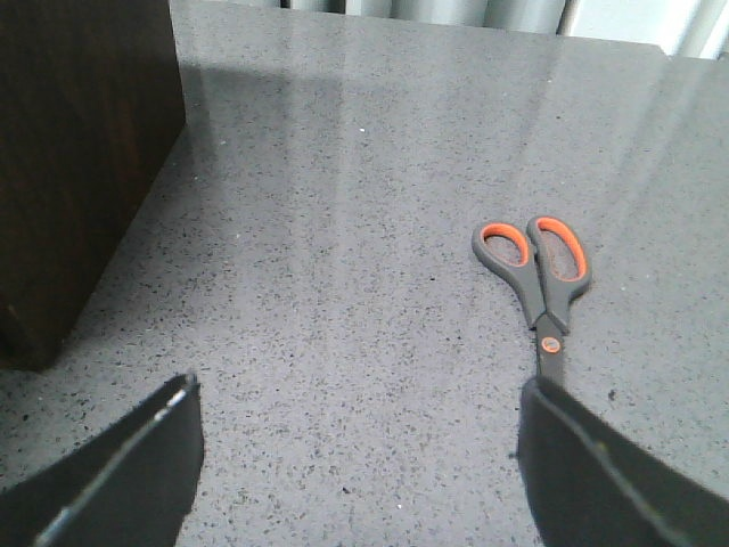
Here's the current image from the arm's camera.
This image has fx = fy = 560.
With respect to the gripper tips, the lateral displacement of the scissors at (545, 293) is 11.6 centimetres to the right.
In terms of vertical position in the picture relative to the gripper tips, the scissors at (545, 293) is further up.
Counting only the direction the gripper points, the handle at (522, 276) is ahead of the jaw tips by 23.8 centimetres.
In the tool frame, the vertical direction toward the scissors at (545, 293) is down.
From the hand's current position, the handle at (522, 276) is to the right.
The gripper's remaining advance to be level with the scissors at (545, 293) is 22.8 centimetres.
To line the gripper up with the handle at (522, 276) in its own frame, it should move 10.3 centimetres to the right and 6.7 centimetres down.
